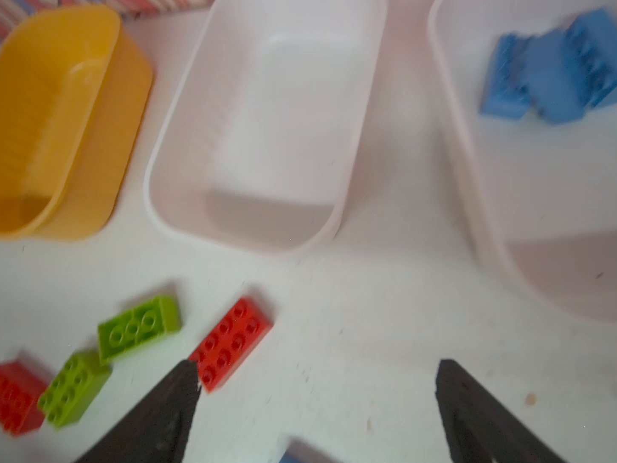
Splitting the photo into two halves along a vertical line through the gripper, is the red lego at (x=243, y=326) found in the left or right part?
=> left
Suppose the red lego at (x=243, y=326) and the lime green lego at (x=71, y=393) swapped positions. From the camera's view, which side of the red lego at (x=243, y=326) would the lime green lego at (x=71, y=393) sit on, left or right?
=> right
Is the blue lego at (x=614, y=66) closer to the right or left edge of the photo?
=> right
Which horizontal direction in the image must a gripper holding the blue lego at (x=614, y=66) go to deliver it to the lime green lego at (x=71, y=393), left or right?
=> left
